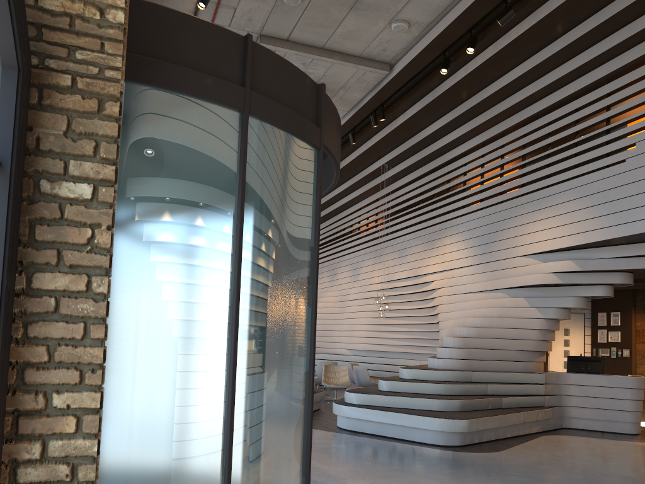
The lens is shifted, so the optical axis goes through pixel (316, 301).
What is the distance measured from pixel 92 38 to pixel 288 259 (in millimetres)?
1363

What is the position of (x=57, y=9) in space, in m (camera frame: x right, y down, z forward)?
(-0.88, -1.00, 1.89)

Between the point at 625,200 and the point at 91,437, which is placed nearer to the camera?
the point at 91,437

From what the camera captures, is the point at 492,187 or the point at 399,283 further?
the point at 399,283

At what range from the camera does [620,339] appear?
1096 cm

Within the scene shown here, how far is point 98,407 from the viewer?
80.6 inches

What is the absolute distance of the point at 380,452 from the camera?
6.58 m

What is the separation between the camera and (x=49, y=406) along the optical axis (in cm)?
201

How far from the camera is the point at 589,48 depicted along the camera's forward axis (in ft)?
25.9

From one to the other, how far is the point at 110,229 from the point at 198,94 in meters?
0.85

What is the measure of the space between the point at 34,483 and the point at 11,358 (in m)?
0.46

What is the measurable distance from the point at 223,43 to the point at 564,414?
8531mm

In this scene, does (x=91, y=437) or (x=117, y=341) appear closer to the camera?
(x=91, y=437)

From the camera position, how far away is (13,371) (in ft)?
6.42

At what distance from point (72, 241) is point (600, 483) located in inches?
212

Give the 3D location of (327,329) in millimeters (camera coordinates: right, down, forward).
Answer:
(367, 845, 17287)

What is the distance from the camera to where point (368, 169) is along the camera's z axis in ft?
46.5

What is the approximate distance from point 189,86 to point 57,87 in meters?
0.64

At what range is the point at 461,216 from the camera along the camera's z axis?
1149cm

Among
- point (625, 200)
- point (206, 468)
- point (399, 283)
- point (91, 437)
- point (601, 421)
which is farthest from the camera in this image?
point (399, 283)

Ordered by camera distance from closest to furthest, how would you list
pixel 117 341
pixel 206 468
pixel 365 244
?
pixel 117 341, pixel 206 468, pixel 365 244

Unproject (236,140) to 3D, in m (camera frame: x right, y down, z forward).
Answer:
(-0.39, -0.78, 2.69)

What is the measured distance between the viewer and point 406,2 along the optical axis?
7.93m
